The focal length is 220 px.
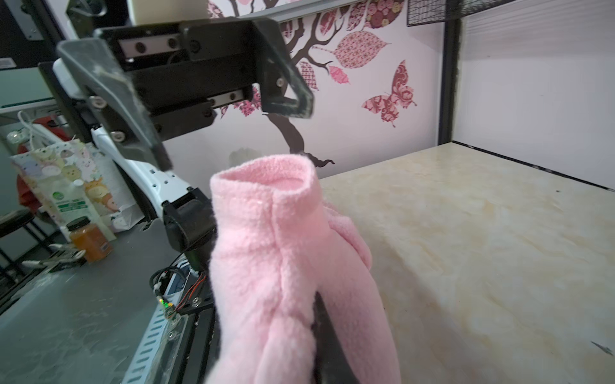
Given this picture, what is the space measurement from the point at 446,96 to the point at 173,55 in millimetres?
816

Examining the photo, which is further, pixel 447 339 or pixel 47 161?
pixel 47 161

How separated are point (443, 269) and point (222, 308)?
36.6 centimetres

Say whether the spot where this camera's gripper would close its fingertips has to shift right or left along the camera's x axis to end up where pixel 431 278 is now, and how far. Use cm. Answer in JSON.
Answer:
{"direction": "right", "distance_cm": 20.0}

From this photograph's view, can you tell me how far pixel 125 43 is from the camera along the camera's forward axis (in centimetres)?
13.7

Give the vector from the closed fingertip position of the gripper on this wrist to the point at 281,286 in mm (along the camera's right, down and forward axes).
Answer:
(-4, -20, -27)

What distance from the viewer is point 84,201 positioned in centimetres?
59.5

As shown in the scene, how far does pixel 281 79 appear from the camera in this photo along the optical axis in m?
0.168

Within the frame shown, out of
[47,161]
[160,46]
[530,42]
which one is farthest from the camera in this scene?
[47,161]

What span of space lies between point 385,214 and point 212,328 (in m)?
0.381

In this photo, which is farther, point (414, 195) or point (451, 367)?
point (414, 195)

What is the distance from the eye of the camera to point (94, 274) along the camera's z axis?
505 millimetres

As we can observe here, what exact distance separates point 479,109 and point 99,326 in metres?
1.014

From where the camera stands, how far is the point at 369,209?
500 mm

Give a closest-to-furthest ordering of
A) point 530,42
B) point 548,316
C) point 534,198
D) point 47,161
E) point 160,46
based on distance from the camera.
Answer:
point 160,46, point 548,316, point 534,198, point 530,42, point 47,161

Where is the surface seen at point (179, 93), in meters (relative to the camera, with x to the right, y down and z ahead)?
(-0.091, -0.063, 0.165)

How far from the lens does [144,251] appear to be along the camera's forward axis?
54.6 centimetres

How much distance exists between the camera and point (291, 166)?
0.086 metres

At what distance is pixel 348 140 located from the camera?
2.404ft

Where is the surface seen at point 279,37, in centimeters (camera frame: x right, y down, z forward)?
(-1.4, -9.9, 15.9)

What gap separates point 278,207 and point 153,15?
16.0 cm

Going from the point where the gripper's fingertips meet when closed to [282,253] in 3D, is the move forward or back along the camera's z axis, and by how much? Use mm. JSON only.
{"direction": "back", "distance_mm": 21}

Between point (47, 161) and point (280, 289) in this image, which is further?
point (47, 161)

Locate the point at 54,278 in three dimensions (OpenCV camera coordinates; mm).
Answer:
(-591, 220, 522)

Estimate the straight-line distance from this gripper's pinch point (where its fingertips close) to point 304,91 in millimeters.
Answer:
119

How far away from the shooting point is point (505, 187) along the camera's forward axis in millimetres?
460

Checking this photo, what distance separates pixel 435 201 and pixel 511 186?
0.159 metres
